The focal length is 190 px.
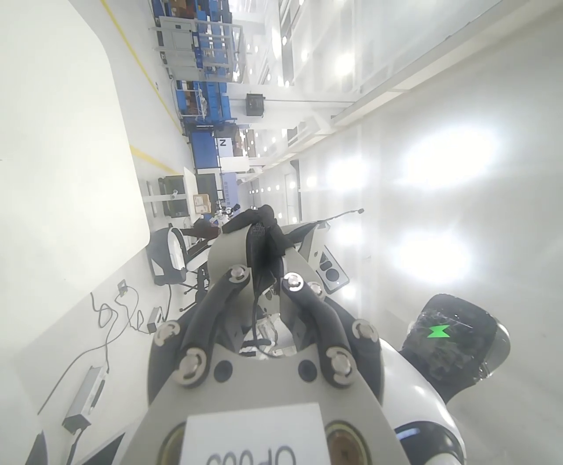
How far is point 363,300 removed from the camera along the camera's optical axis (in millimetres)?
4943

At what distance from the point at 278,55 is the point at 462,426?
954.6 cm

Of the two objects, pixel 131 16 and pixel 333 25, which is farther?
pixel 333 25

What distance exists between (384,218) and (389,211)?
179mm

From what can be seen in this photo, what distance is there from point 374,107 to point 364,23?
1.699 metres

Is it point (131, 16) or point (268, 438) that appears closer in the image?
point (268, 438)

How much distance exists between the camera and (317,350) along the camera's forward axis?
0.067 metres

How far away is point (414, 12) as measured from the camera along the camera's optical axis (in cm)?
351.7

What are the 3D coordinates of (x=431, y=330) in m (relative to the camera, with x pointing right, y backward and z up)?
(0.426, -0.519, -0.262)

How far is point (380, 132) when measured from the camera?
454.1cm

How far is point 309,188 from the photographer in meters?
6.775

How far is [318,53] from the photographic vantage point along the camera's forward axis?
5.344 m

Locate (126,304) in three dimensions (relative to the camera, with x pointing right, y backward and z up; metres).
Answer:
(-1.300, -1.767, -0.665)

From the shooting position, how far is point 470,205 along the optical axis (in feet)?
10.453

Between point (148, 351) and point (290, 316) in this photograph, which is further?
point (148, 351)

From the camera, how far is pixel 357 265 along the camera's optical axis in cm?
509.4

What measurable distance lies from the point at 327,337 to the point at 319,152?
6958mm

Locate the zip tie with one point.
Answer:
[360,211]
